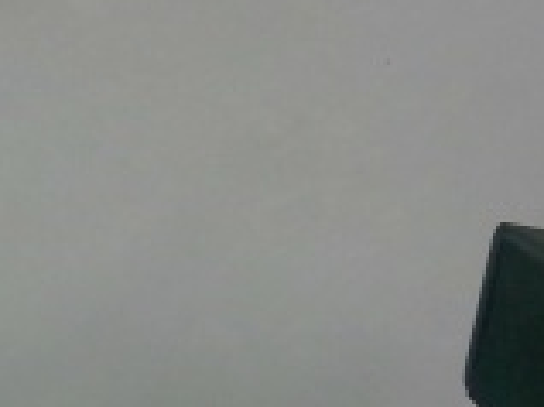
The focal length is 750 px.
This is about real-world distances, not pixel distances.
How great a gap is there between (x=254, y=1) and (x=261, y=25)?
0.018 m

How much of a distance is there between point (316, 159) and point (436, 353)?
0.231ft

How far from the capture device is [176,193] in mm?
201

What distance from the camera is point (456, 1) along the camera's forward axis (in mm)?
303

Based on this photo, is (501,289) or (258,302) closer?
(501,289)

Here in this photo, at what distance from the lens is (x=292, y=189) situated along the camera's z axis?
0.209m

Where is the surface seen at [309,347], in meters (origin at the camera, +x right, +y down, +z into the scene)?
(0.008, 0.032, 0.168)

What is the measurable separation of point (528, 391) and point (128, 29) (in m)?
0.205

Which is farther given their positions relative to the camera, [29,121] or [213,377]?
[29,121]

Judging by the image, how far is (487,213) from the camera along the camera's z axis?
21.2cm

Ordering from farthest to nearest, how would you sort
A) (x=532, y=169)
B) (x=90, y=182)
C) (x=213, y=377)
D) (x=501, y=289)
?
(x=532, y=169), (x=90, y=182), (x=213, y=377), (x=501, y=289)

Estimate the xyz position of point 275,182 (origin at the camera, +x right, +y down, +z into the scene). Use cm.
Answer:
(0.0, -0.5, 21.0)

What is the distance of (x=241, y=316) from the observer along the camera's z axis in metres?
0.172

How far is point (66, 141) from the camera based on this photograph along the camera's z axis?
21.1 centimetres

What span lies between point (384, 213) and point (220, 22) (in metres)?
0.106

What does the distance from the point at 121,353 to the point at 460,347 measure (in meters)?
0.075

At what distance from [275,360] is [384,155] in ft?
0.274

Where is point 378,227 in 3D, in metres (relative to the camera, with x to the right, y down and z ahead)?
(0.026, 0.007, 0.202)

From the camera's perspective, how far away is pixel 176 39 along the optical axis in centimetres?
26.1

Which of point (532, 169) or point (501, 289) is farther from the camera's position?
point (532, 169)

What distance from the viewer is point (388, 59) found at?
0.872 ft

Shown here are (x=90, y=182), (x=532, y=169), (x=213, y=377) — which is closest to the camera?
(x=213, y=377)

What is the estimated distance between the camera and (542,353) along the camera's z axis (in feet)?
0.306
